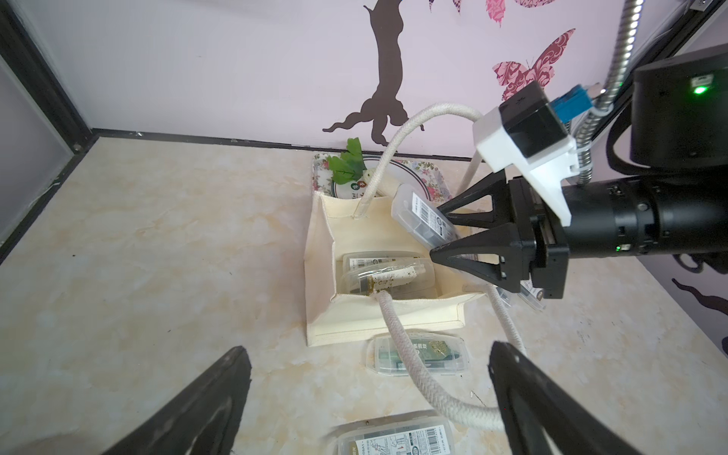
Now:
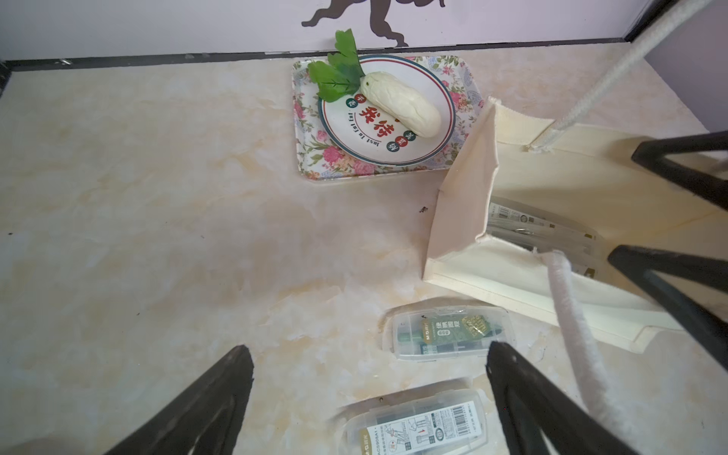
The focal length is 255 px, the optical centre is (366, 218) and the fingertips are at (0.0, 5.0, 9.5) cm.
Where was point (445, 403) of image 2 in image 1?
[420, 425]
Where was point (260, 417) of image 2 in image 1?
[262, 430]
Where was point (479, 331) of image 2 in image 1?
[441, 353]
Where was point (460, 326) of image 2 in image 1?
[427, 347]
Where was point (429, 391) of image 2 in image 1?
[407, 417]
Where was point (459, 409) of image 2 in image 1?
[432, 431]
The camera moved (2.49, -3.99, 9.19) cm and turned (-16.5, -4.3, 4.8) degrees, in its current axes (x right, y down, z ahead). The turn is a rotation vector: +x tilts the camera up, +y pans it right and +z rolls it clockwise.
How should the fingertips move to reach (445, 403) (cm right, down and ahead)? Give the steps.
Same point in image 1: (420, 425)
Lens distortion: small
With the camera's turn undone = (420, 425) rotated by (16.5, 4.3, -4.8) degrees = (442, 322)
Parallax in y = 322 − 403 = -81 px
Pixels from centre = 322 − 218 = 104 px
Depth = (focal length × move down − pixels from centre × move ahead) ÷ parallax = (255 × (-3.99) − 104 × 9.19) ÷ (-81) = (-1017.45 − 955.76) ÷ (-81) = -1973.21 ÷ (-81) = 24.4 cm
Right of the camera ≈ 7.5 cm
Down from the camera ≈ 16.6 cm
Offset = (right, down, depth) − fingertips = (7.5, 16.6, 24.4) − (0.0, 5.0, 9.5) = (7.5, 11.6, 14.9) cm
Between the fingers? no
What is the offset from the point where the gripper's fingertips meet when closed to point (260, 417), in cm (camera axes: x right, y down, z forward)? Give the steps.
Same point in image 1: (262, 430)
Lens distortion: small
With the camera's turn undone = (262, 430) rotated by (16.5, 4.3, -4.8) degrees = (311, 330)
Parallax in y = 330 − 417 = -87 px
Pixels from centre = 330 − 218 = 112 px
Depth = (focal length × move down − pixels from centre × move ahead) ÷ parallax = (255 × (-3.99) − 112 × 9.19) ÷ (-87) = (-1017.45 − 1029.28) ÷ (-87) = -2046.73 ÷ (-87) = 23.5 cm
Right of the camera ≈ -9.9 cm
Down from the camera ≈ 17.2 cm
Offset = (right, down, depth) − fingertips = (-9.9, 17.2, 23.5) − (0.0, 5.0, 9.5) = (-9.9, 12.2, 14.0) cm
Between the fingers? no
